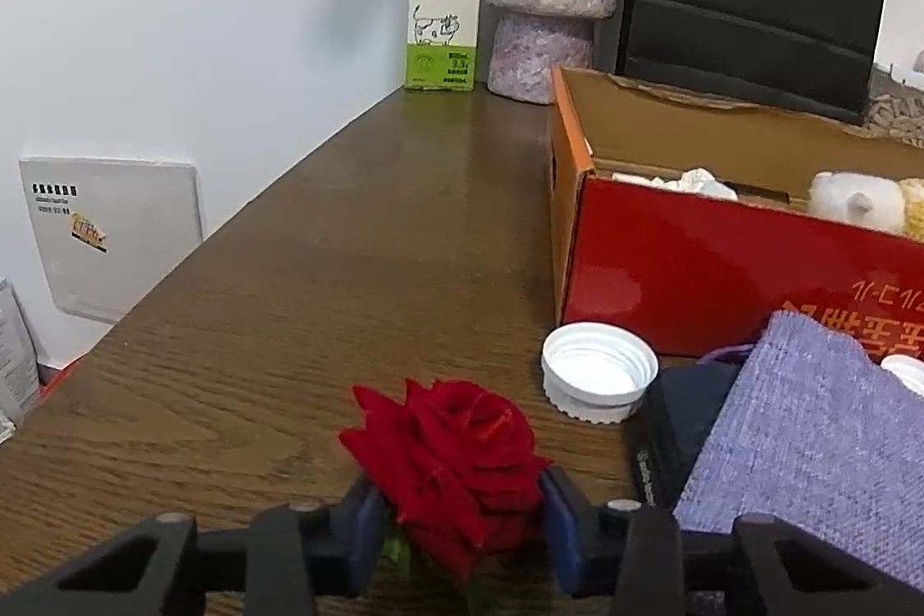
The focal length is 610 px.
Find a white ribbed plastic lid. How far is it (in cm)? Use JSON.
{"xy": [598, 373], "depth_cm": 20.4}
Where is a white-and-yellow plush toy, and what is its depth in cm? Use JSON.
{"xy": [892, 203], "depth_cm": 32.0}
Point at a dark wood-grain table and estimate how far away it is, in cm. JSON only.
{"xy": [277, 289], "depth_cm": 26.8}
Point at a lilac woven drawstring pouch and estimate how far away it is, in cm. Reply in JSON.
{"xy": [835, 462], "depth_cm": 14.8}
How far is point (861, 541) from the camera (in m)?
0.122
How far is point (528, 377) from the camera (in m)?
0.228
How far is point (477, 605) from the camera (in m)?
0.148
